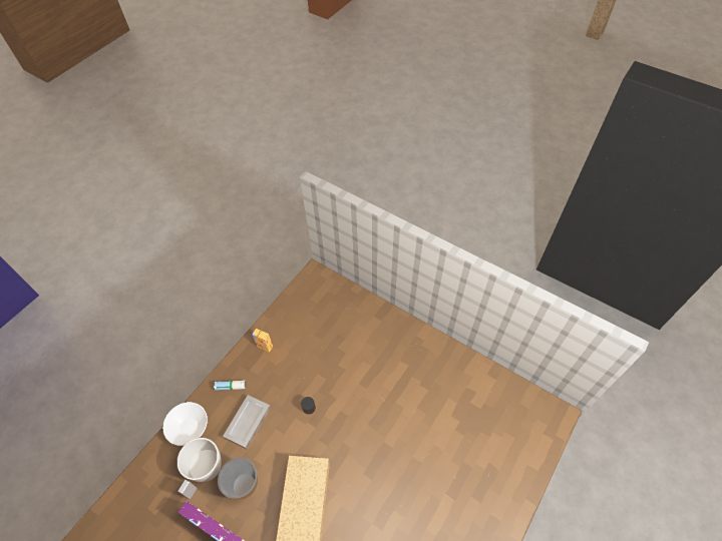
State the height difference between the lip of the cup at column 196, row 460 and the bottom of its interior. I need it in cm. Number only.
5.1

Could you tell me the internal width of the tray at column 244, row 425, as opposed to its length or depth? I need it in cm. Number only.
3.7

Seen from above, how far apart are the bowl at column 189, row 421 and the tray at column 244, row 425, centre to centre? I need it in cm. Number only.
12.3

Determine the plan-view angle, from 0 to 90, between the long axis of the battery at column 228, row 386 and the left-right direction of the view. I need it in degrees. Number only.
2

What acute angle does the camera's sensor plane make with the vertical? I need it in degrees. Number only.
56

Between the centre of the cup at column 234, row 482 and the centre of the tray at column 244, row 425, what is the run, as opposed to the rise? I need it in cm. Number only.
12.5

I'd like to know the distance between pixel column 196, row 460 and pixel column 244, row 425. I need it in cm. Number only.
11.3

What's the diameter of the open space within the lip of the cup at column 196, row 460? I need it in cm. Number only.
7.4

